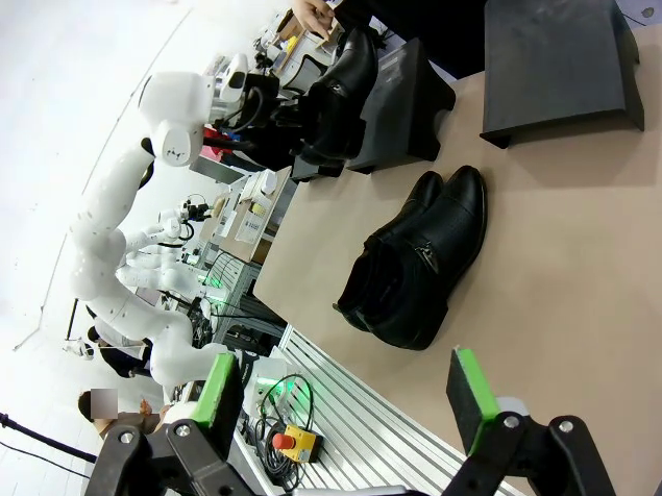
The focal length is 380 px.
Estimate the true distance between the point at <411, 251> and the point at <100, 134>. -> 5300 mm
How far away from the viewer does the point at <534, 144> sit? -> 448 mm
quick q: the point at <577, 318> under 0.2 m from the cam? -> No
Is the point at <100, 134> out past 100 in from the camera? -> Yes
